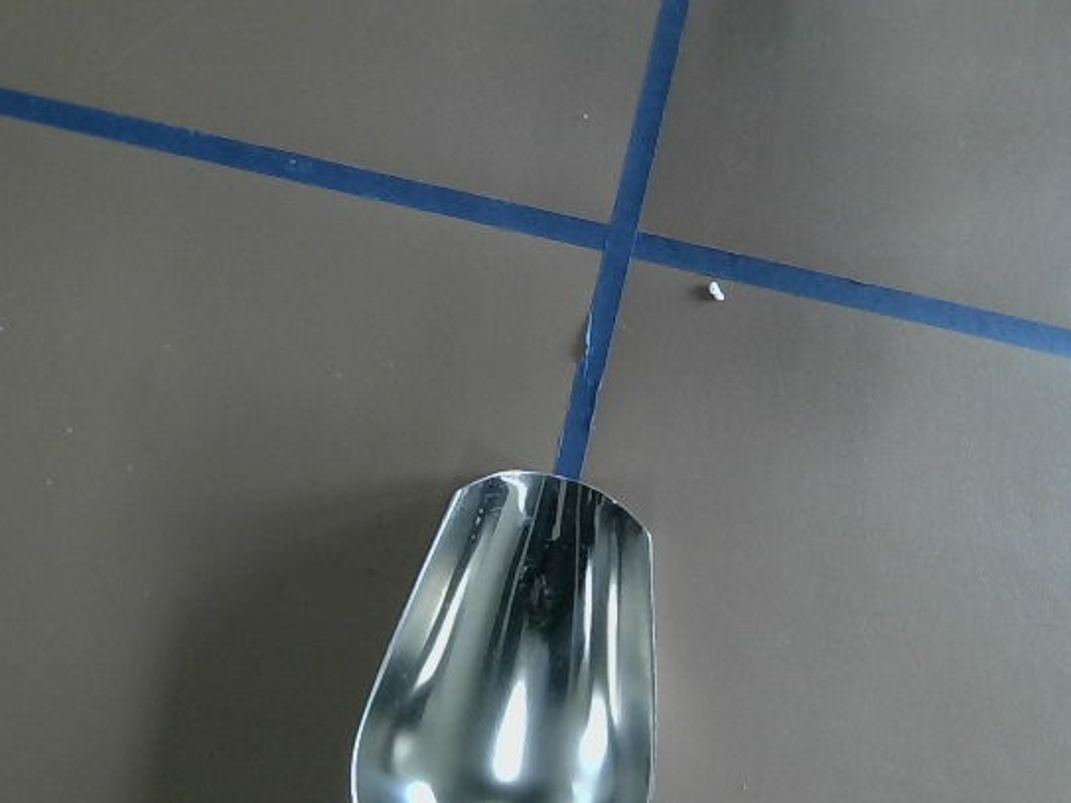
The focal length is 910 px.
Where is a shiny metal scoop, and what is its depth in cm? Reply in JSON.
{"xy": [503, 754], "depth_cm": 31.3}
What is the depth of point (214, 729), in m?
0.333
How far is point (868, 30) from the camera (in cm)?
34.0
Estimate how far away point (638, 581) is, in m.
0.325
